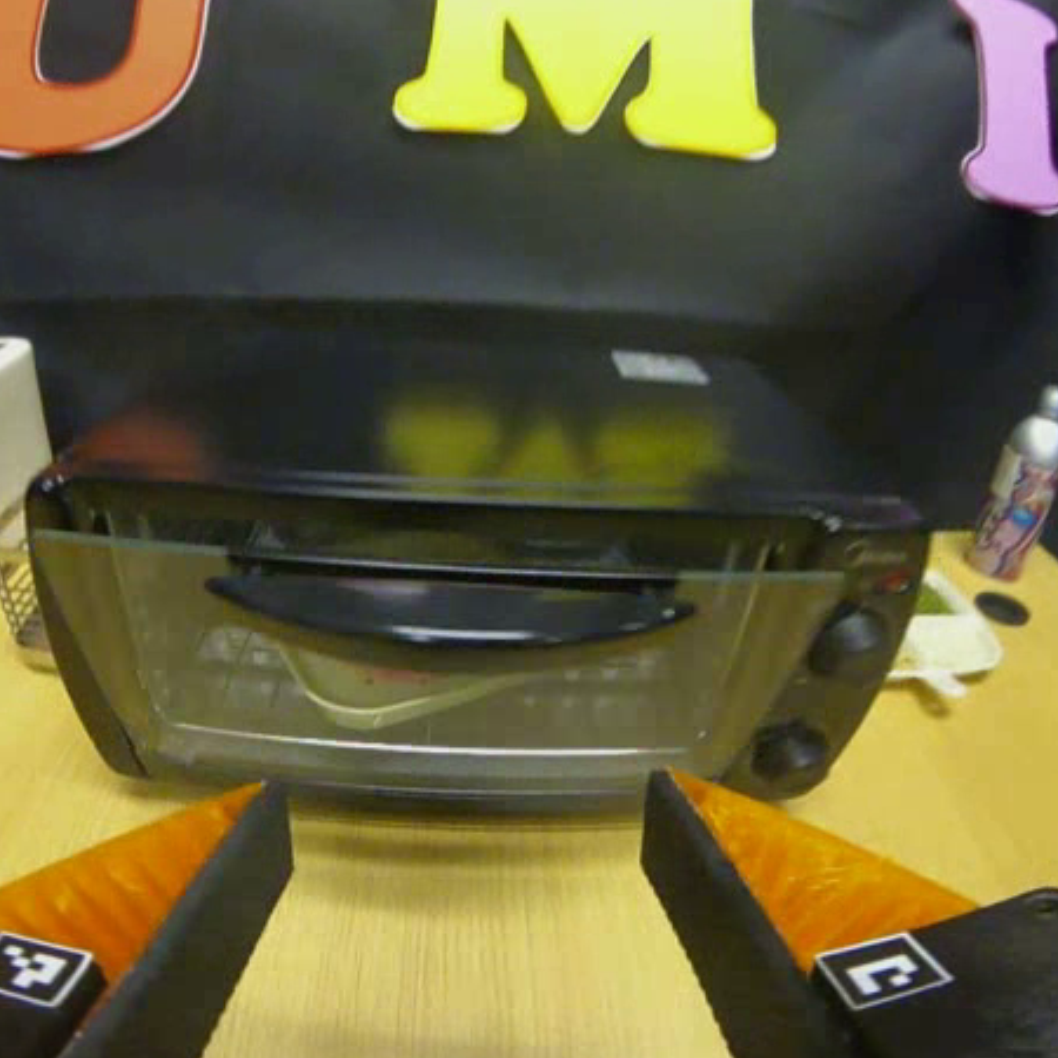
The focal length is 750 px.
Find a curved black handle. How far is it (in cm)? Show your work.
Pixel: (377, 619)
Endpoints: (248, 612), (640, 636)
Apparent size = sqrt((640 - 248)^2 + (636 - 612)^2) = 393 px
True size: about 11.6 cm
Depth = focal length * true size / apparent size = 750 * 11.6 / 393 = 22.1 cm
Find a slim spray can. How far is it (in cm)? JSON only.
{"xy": [1035, 454], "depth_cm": 44.6}
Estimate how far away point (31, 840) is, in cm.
25.5
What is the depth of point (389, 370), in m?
0.348
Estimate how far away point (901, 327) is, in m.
0.598
